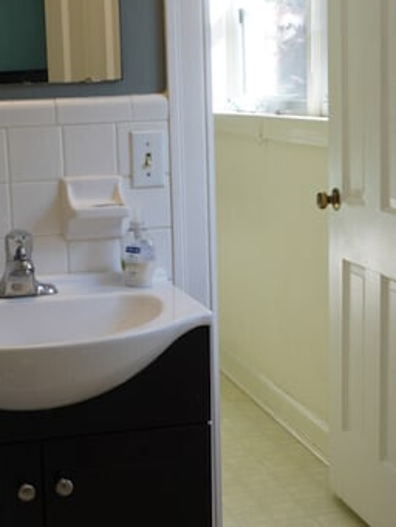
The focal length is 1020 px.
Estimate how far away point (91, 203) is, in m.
2.23
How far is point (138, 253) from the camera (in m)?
2.17
